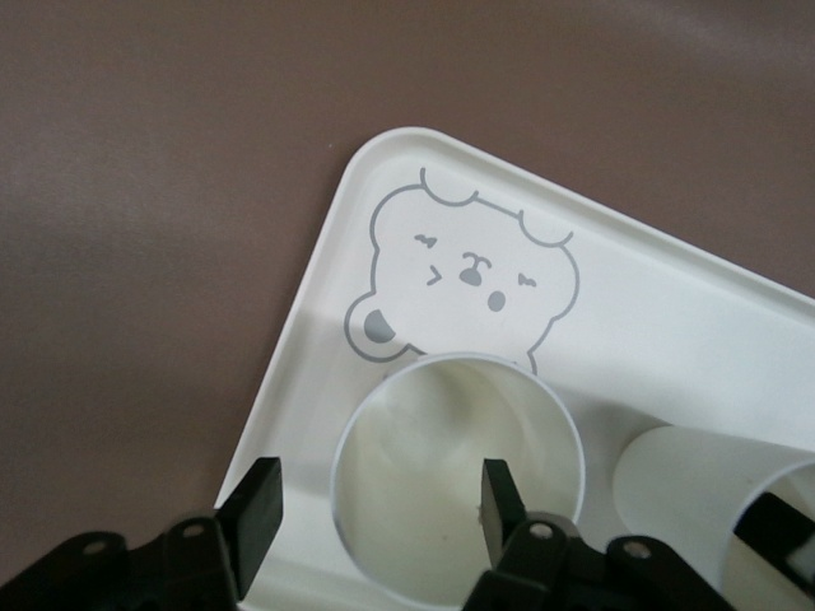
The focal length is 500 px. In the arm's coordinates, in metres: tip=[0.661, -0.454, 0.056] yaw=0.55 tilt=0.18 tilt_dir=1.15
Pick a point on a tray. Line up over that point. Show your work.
Tray: pixel (451, 251)
Spot straight below the gripper: (372, 460)
Error right in the image ≈ 0.039 m
Error up in the image ≈ 0.090 m
Image right, in the arm's axes = (cos(yaw), sin(yaw)) = (cos(0.55), sin(0.55)) = (0.853, 0.523)
Image up, in the arm's axes = (-sin(yaw), cos(yaw)) = (-0.523, 0.853)
Move = error right × image right + error up × image up = 0.039 × (0.853, 0.523) + 0.090 × (-0.523, 0.853) = (-0.014, 0.097) m
Target = tip + move = (0.661, -0.454) + (-0.014, 0.097) = (0.647, -0.357) m
Distance to move = √((-0.014)² + 0.097²) = 0.098 m
Lined up before moving (within 0.02 m)? 0.098 ≥ 0.02, so no
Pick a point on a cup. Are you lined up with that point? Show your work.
Cup: pixel (417, 442)
Spot straight below the gripper: (372, 460)
Error right in the image ≈ 0.021 m
Error up in the image ≈ 0.004 m
Image right, in the arm's axes = (cos(yaw), sin(yaw)) = (cos(0.55), sin(0.55)) = (0.853, 0.523)
Image up, in the arm's axes = (-sin(yaw), cos(yaw)) = (-0.523, 0.853)
Move = error right × image right + error up × image up = 0.021 × (0.853, 0.523) + 0.004 × (-0.523, 0.853) = (0.016, 0.014) m
Target = tip + move = (0.661, -0.454) + (0.016, 0.014) = (0.677, -0.440) m
Distance to move = √(0.016² + 0.014²) = 0.021 m
Lined up (within 0.02 m)? 0.021 ≥ 0.02, so no
